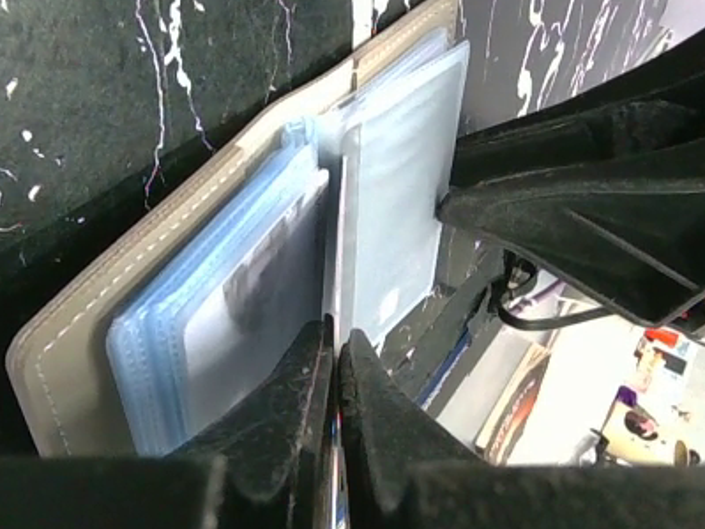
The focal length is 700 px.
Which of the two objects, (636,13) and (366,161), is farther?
(636,13)

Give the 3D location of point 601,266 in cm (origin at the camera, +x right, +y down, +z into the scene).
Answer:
(8.1, 0.1, 22.5)

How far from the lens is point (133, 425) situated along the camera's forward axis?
11.9 cm

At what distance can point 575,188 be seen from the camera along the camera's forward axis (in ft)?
0.642

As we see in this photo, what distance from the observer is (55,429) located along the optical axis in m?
0.107

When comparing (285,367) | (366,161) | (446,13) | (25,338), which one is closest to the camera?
(25,338)

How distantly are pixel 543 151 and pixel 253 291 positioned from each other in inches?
4.80

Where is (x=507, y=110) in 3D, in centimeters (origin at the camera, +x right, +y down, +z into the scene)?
(6.9, -6.8, 30.6)

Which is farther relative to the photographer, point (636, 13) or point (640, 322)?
point (636, 13)

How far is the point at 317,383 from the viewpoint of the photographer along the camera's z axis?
11.1 cm

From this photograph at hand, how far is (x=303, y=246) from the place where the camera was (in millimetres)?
149

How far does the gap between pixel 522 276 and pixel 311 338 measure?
0.353m

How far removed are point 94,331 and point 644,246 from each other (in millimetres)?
164

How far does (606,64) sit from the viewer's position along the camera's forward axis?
1.570 ft

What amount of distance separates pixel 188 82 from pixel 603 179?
121mm

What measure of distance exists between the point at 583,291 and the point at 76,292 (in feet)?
0.572

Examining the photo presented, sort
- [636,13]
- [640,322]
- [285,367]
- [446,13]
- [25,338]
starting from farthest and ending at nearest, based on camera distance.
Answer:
1. [636,13]
2. [640,322]
3. [446,13]
4. [285,367]
5. [25,338]

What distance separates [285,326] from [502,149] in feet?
0.340

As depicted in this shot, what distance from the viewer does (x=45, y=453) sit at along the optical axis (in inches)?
4.26

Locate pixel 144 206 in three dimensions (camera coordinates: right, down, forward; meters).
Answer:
(-0.037, -0.010, 0.124)

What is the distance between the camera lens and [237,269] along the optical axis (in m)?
0.125

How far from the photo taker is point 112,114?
0.353 feet
